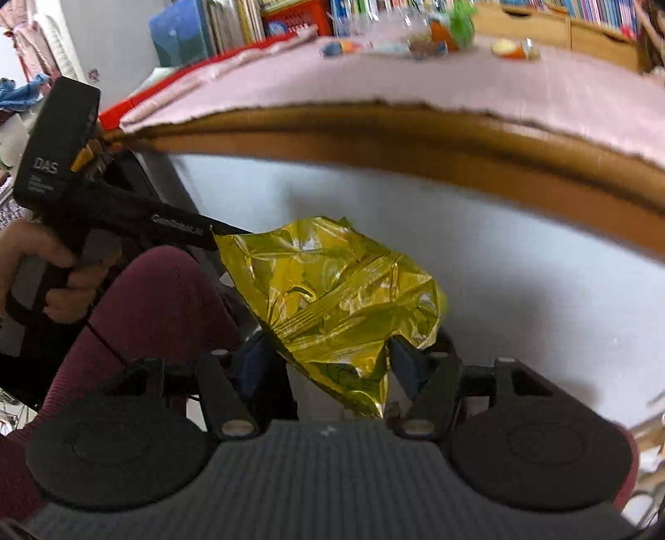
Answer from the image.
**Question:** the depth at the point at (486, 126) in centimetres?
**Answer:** 16.1 cm.

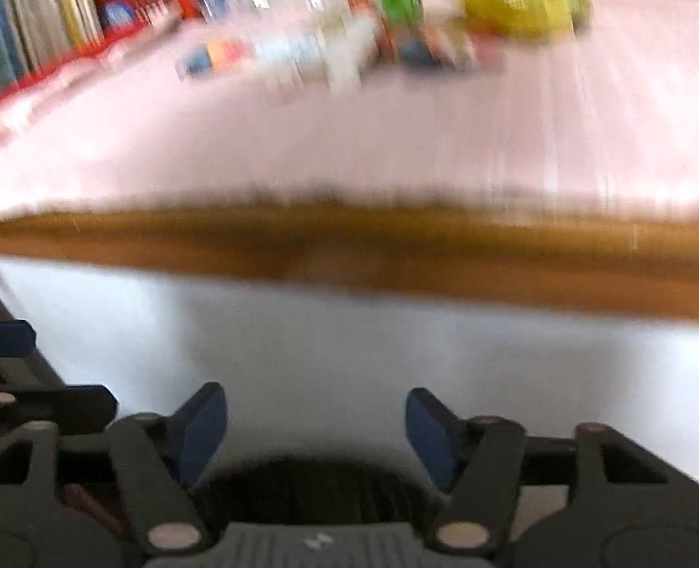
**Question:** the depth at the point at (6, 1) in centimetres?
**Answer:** 53.4 cm.

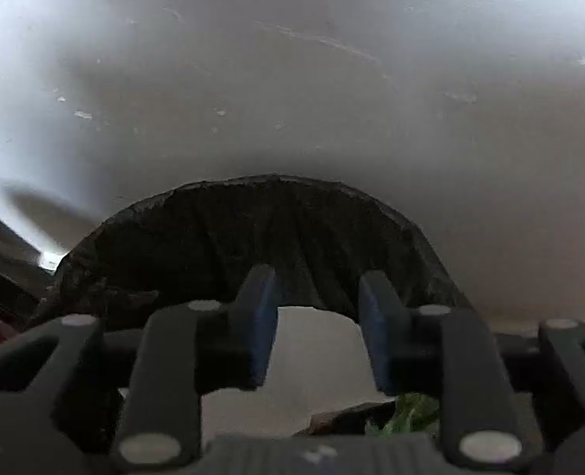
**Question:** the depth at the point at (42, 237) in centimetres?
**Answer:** 65.6 cm.

